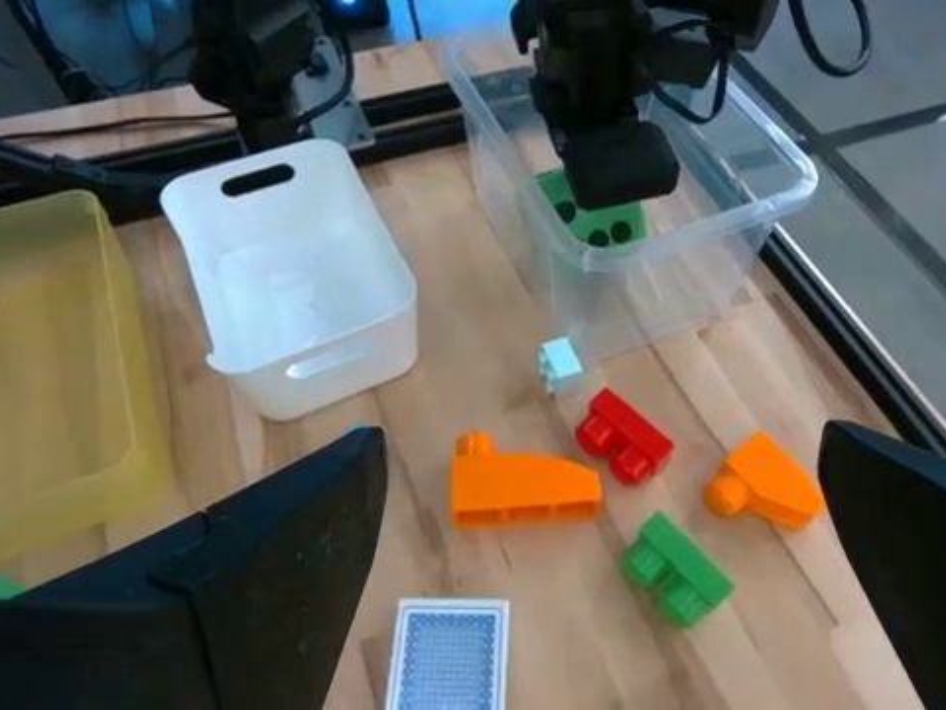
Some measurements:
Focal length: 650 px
Question: Tell me how long the green block at <669, 565> is, end to end. I need it in meters. Leave out the unit.
Answer: 0.058

Question: How do the orange block at <761, 482> and the blue card at <450, 657> compare, which is closer to the camera?
Answer: blue card

Question: How much distance separates the camera from the red block at <615, 434>? I need it in meters. Leave out the unit.
Answer: 0.441

Question: Could you estimate how far the green block at <669, 565> is from the camera? I need it in meters. Leave out the unit.
Answer: 0.391

Question: I'm curious how long the red block at <615, 434> is. I need it in meters. Leave out the unit.
Answer: 0.060

Question: How far does the green block at <669, 565> sit from the orange block at <761, 482>? I need it in meters. Leave out the unit.
Answer: 0.084

